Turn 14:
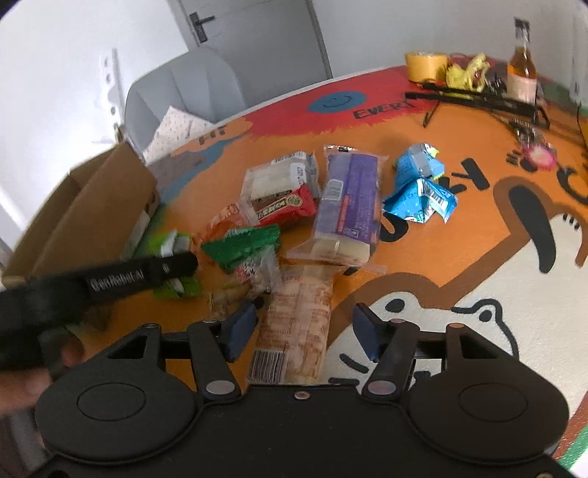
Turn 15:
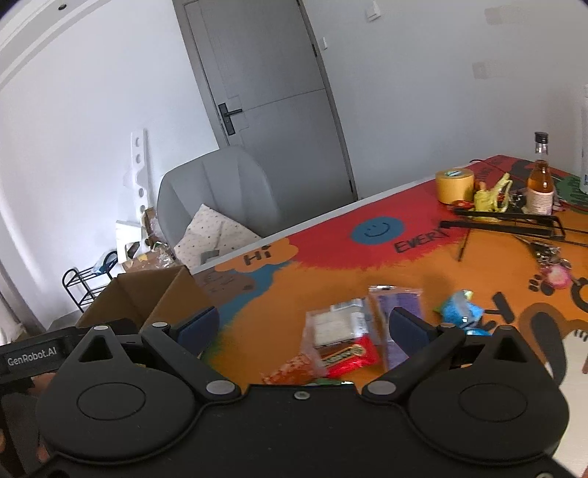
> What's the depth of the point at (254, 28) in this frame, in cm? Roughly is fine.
143 centimetres
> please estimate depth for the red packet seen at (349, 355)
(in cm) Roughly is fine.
24 centimetres
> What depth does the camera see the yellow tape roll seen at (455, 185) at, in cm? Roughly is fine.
44 centimetres
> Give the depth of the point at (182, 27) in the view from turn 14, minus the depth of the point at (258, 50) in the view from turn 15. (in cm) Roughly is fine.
-32 centimetres
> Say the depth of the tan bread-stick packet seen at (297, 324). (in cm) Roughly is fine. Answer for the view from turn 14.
15 centimetres
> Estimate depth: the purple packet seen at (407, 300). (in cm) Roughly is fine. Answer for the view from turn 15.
27 centimetres
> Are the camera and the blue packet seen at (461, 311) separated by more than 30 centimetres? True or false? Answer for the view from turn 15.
false
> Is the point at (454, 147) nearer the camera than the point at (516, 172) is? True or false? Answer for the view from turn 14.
false
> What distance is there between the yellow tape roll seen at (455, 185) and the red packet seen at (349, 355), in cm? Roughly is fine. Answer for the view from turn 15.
37 centimetres
